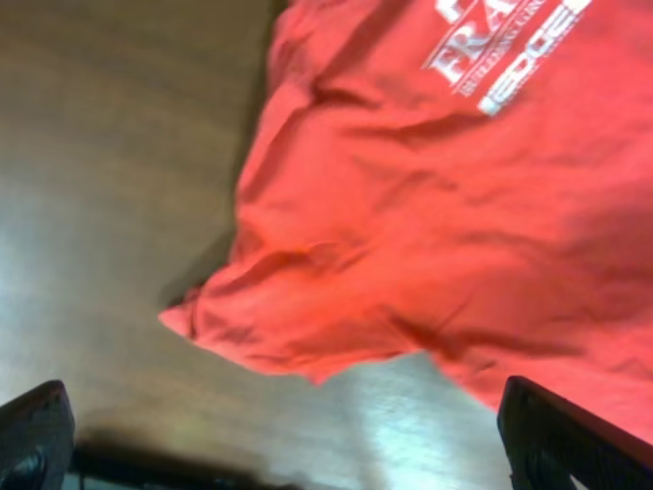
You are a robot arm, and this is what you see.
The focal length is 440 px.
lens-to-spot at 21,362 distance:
35 centimetres.
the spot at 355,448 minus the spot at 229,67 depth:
11 centimetres.
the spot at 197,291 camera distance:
35 centimetres.
